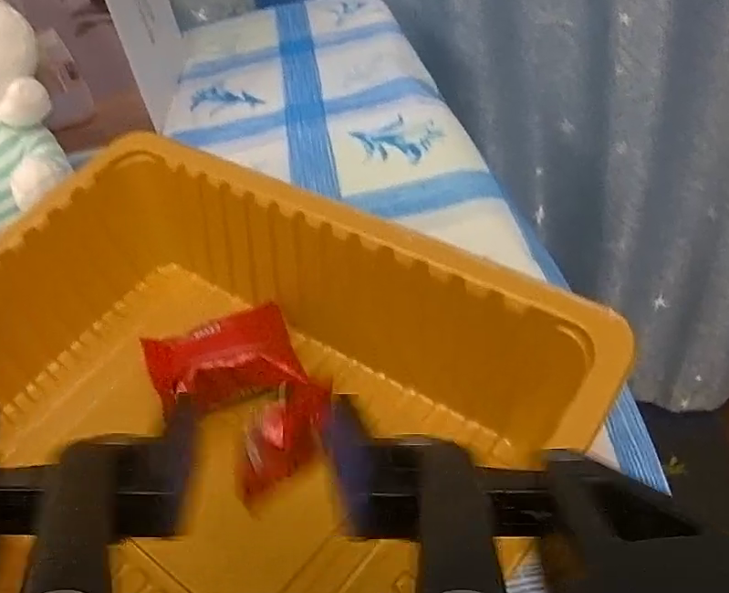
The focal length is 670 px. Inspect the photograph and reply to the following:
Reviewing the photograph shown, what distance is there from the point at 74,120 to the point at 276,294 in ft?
0.805

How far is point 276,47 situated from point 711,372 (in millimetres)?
816

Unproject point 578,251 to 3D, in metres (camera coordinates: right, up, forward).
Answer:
(0.257, 0.050, 0.789)

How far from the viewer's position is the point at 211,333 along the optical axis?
286 mm

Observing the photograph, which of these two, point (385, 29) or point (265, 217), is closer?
point (265, 217)

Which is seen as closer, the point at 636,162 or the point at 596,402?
the point at 596,402

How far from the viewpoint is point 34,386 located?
31.9cm

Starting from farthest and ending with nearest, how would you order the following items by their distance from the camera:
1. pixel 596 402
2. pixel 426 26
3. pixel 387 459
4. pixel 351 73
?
pixel 426 26 → pixel 351 73 → pixel 596 402 → pixel 387 459

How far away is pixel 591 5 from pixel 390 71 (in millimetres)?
240

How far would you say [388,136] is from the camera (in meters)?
0.423

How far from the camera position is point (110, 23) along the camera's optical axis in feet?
1.329

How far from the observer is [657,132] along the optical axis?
63.7cm

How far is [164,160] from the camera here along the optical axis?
32.5cm

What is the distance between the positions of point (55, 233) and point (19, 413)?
0.093 metres

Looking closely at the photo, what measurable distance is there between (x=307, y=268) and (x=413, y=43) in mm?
413

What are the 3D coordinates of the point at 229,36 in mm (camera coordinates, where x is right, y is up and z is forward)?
(-117, 232, 573)

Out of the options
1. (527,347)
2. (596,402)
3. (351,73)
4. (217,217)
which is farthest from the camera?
(351,73)

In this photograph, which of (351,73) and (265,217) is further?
(351,73)

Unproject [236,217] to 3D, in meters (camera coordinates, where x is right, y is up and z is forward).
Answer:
(-0.058, 0.036, 0.309)

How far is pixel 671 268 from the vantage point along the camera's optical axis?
833mm

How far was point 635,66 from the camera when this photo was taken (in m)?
0.582

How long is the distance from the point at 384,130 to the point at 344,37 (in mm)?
153

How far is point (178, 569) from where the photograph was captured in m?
0.248
